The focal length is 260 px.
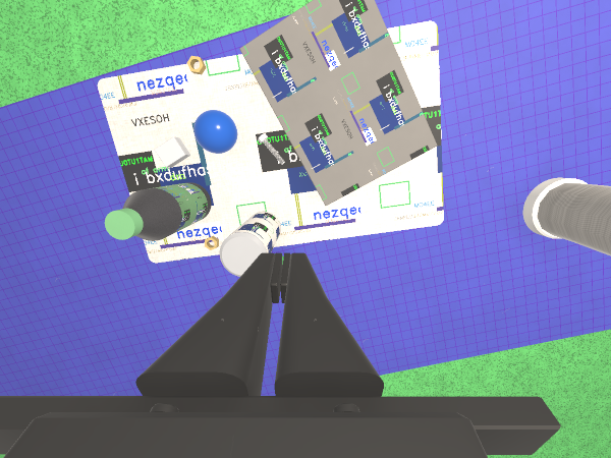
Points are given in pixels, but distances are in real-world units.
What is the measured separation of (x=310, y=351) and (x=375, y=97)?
331 millimetres

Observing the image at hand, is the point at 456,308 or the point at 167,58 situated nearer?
the point at 167,58

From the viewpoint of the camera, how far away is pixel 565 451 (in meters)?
1.294

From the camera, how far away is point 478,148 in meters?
0.379

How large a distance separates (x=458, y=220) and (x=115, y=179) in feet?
1.766

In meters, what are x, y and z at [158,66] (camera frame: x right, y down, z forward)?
(-0.206, -0.229, 0.368)

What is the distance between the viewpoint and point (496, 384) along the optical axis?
1.213 meters

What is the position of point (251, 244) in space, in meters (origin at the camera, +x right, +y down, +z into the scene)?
(-0.058, 0.017, 0.286)

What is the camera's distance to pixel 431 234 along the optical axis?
0.413m

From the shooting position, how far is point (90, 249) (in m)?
0.441

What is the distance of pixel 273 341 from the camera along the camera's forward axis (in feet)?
1.547

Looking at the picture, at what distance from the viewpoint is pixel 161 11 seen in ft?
2.933

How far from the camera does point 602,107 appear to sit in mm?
359

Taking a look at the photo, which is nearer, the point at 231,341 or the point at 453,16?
the point at 231,341

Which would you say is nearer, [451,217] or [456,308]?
[451,217]

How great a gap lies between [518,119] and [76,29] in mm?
1348

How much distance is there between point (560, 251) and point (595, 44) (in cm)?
29.3
